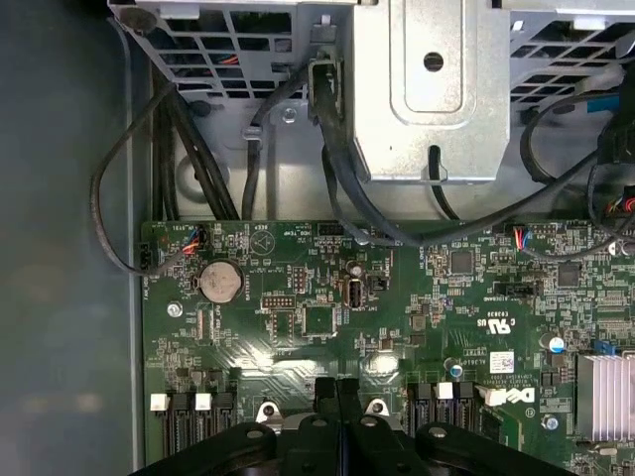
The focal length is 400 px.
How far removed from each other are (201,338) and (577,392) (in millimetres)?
198

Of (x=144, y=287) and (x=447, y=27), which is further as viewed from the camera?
(x=144, y=287)

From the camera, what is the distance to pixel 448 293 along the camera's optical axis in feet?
0.668

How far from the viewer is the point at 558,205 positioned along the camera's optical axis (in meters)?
0.218

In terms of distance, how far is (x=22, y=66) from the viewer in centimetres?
11.4

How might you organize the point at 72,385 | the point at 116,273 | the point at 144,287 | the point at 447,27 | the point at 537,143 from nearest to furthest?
the point at 447,27
the point at 72,385
the point at 116,273
the point at 144,287
the point at 537,143

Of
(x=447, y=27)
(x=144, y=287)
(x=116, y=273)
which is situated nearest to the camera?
(x=447, y=27)

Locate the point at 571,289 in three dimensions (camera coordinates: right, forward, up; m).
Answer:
(0.136, 0.207, -0.025)

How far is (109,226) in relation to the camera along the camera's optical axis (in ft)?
0.545

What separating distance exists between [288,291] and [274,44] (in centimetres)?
11.2

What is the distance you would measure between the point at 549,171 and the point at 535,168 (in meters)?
0.037

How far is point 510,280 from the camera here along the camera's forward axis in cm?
20.5

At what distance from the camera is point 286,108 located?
0.207m

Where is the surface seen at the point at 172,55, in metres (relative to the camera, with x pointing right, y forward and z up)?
(-0.056, 0.152, 0.073)

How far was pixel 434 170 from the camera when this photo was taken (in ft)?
0.391

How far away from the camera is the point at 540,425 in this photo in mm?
207

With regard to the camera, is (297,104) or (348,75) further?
(297,104)

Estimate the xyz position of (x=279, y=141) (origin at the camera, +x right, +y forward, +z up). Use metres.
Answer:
(-0.019, 0.211, 0.054)

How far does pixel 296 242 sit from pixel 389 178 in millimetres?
89

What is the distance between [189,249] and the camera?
176mm

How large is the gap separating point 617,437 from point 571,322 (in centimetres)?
6.2

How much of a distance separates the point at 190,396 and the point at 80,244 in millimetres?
86

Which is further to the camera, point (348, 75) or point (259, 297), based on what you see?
point (259, 297)
